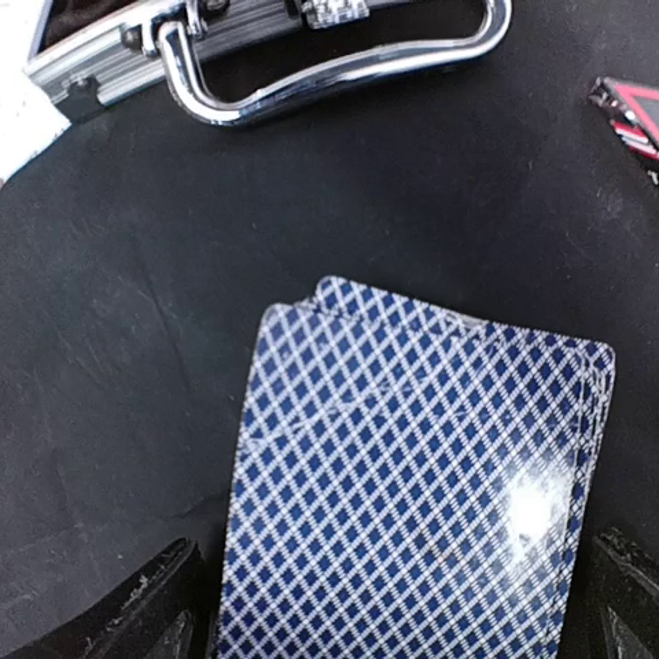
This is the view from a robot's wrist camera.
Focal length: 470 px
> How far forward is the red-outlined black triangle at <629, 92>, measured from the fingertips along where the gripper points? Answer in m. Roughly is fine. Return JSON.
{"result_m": 0.07}
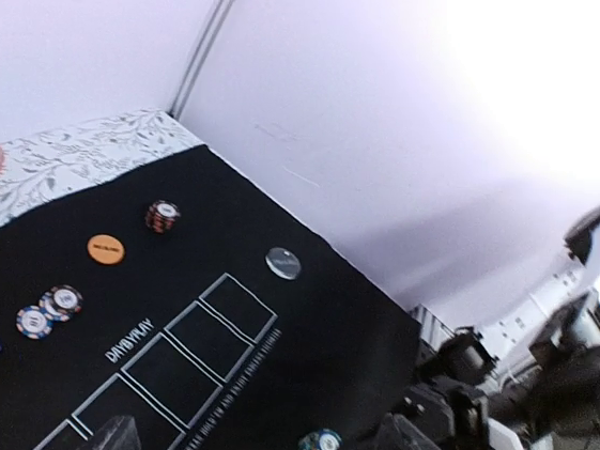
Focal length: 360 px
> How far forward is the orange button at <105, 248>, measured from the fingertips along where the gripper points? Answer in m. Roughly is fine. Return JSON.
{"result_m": 0.35}
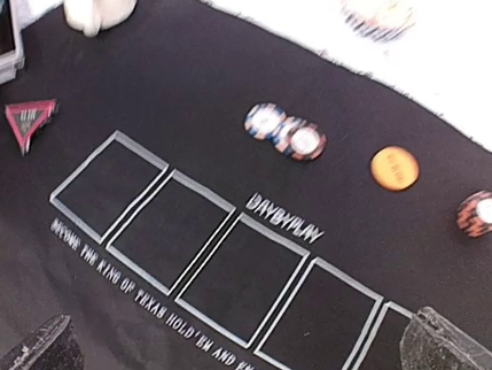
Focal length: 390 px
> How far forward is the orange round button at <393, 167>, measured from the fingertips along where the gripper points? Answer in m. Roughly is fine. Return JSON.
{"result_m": 0.28}
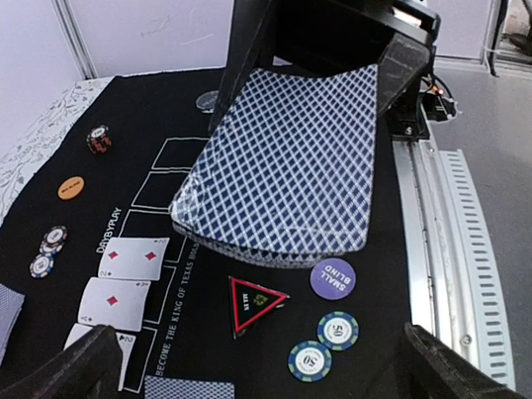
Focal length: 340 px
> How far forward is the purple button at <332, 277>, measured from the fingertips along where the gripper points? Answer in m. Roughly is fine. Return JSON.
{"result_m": 0.19}
